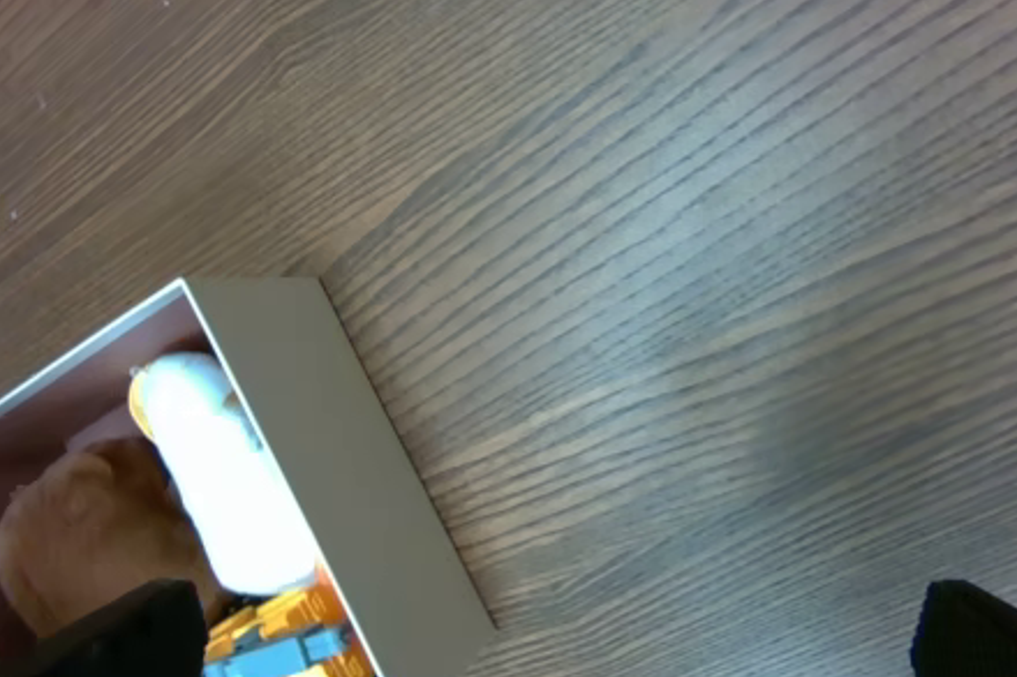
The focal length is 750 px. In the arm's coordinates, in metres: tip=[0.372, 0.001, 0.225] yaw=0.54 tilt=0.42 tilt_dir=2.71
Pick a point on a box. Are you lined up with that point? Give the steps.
Box: at (264, 320)
Where the gripper would land: (684, 383)
Error right in the image ≈ -0.169 m
Error up in the image ≈ 0.027 m
Image right, in the arm's axes = (cos(yaw), sin(yaw)) = (cos(0.54), sin(0.54)) = (0.858, 0.514)
Image up, in the arm's axes = (-sin(yaw), cos(yaw)) = (-0.514, 0.858)
Move = error right × image right + error up × image up = -0.169 × (0.858, 0.514) + 0.027 × (-0.514, 0.858) = (-0.159, -0.064) m
Target = tip + move = (0.372, 0.001) + (-0.159, -0.064) = (0.213, -0.063) m
Distance to move = √((-0.159)² + (-0.064)²) = 0.171 m
Lined up (within 0.02 m)? 0.171 ≥ 0.02, so no
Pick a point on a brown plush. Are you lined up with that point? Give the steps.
Brown plush: at (95, 537)
Where the gripper would land: (684, 383)
Error right in the image ≈ -0.252 m
Error up in the image ≈ -0.070 m
Image right, in the arm's axes = (cos(yaw), sin(yaw)) = (cos(0.54), sin(0.54)) = (0.858, 0.514)
Image up, in the arm's axes = (-sin(yaw), cos(yaw)) = (-0.514, 0.858)
Move = error right × image right + error up × image up = -0.252 × (0.858, 0.514) + (-0.070) × (-0.514, 0.858) = (-0.180, -0.190) m
Target = tip + move = (0.372, 0.001) + (-0.180, -0.190) = (0.192, -0.189) m
Distance to move = √((-0.180)² + (-0.190)²) = 0.262 m
Lined up (within 0.02 m)? 0.262 ≥ 0.02, so no
